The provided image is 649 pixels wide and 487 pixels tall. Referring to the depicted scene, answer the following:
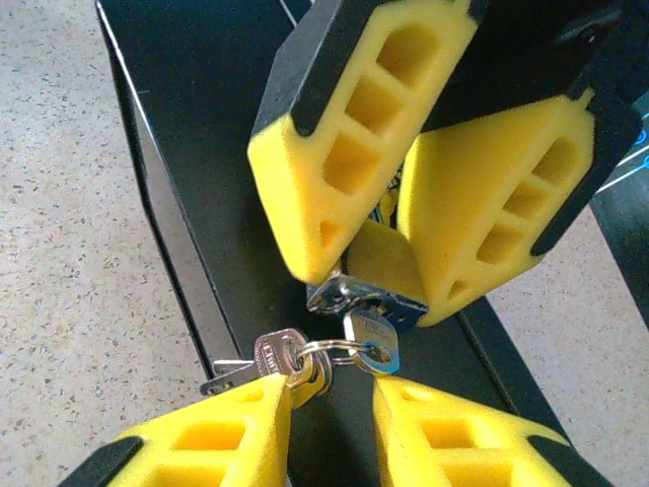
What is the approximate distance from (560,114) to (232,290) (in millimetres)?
94

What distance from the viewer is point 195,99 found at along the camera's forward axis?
0.456 ft

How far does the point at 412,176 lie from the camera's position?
126 mm

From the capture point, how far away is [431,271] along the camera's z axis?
0.10 meters

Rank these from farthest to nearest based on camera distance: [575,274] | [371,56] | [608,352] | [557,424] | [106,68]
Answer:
[575,274] > [608,352] > [106,68] > [557,424] > [371,56]

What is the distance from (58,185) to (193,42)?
0.640ft

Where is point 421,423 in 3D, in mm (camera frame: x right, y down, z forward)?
(17, 31, 69)

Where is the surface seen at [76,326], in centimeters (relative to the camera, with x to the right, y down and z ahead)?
(-15.7, 4.9, 24.8)

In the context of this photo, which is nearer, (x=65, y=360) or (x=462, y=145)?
(x=462, y=145)

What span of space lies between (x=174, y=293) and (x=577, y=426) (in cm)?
37.8

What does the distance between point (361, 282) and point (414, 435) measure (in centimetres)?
3.6

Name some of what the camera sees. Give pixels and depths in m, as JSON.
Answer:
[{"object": "bench", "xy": [218, 162], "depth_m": 0.132}, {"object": "padlock", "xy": [365, 297], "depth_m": 0.092}, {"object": "key", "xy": [369, 333], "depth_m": 0.093}, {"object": "black box", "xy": [193, 122], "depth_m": 0.135}]

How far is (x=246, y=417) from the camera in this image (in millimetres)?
70

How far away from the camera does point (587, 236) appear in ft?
1.66

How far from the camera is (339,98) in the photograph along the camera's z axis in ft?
0.24

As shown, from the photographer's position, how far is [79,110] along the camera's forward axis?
31.2cm

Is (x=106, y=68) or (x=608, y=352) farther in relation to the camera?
(x=608, y=352)

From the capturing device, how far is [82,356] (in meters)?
0.24
